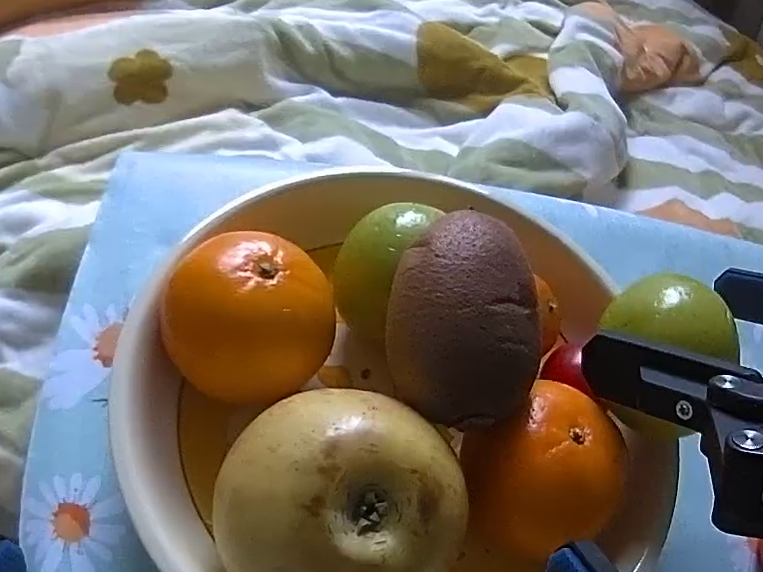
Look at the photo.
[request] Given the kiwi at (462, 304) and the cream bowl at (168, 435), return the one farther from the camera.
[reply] The cream bowl
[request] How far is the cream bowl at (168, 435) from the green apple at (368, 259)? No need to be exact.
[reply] 89 mm
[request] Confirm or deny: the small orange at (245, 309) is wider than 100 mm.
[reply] Nope
